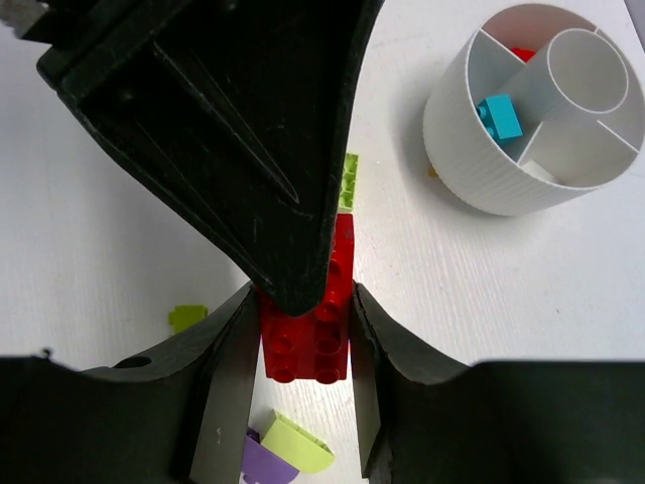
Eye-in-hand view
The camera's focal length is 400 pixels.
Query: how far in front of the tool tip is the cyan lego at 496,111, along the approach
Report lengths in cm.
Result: 16.2 cm
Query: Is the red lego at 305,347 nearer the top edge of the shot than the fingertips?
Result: no
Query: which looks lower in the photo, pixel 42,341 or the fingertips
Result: pixel 42,341
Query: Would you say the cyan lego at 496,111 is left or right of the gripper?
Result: right
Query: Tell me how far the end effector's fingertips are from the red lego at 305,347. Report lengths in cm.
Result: 2.0 cm
